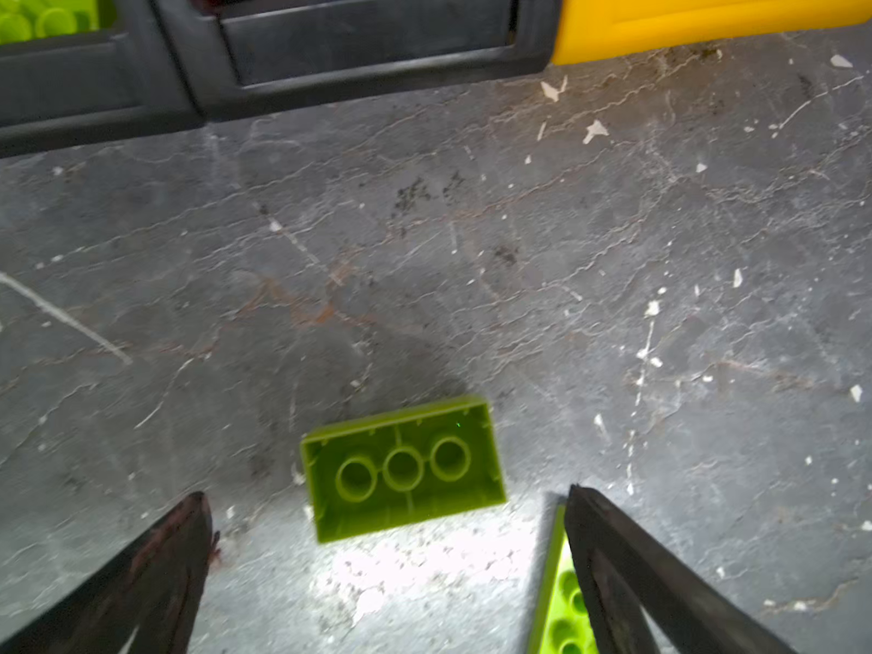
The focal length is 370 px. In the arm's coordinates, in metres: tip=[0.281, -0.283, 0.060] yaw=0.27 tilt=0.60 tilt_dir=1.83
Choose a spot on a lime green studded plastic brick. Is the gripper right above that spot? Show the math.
Lime green studded plastic brick: pixel (396, 468)
Spot straight below the gripper: (390, 486)
Gap right in the image ~ 0.001 m
Gap up in the image ~ 0.004 m
Image right, in the arm's axes = (cos(yaw), sin(yaw)) = (cos(0.27), sin(0.27)) = (0.964, 0.267)
Image up, in the arm's axes = (-sin(yaw), cos(yaw)) = (-0.267, 0.964)
Move = gap right * image right + gap up * image up = 0.001 * (0.964, 0.267) + 0.004 * (-0.267, 0.964) = (0.000, 0.004) m
Target = tip + move = (0.281, -0.283) + (0.000, 0.004) = (0.281, -0.279) m
Distance to move = sqrt(0.000**2 + 0.004**2) = 0.004 m
Lined up (within 0.02 m)? 0.004 < 0.02, so yes
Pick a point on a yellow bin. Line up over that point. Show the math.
Yellow bin: pixel (607, 28)
Spot straight below the gripper: (390, 486)
Gap right in the image ~ 0.070 m
Gap up in the image ~ 0.138 m
Image right, in the arm's axes = (cos(yaw), sin(yaw)) = (cos(0.27), sin(0.27)) = (0.964, 0.267)
Image up, in the arm's axes = (-sin(yaw), cos(yaw)) = (-0.267, 0.964)
Move = gap right * image right + gap up * image up = 0.070 * (0.964, 0.267) + 0.138 * (-0.267, 0.964) = (0.031, 0.152) m
Target = tip + move = (0.281, -0.283) + (0.031, 0.152) = (0.312, -0.131) m
Distance to move = sqrt(0.031**2 + 0.152**2) = 0.155 m
Already lined up (within 0.02 m)? 0.155 >= 0.02, so no
